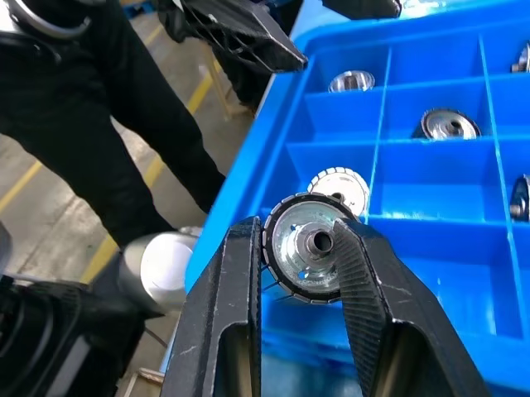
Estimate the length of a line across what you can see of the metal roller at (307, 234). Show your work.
Physical span ≈ 3.6 cm
Edges: (293, 295), (317, 194)
Apparent span = √((317 - 293)² + (295 - 194)²) = 104 px
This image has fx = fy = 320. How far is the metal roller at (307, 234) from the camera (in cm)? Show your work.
Distance from the camera = focal length · physical span / apparent span = 320 · 3.6 / 104 = 11.1 cm
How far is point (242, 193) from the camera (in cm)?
16.7
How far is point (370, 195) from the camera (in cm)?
17.0
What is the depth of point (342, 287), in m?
0.087
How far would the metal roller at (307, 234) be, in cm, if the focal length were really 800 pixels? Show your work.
Distance from the camera = focal length · physical span / apparent span = 800 · 3.6 / 104 = 27.7 cm
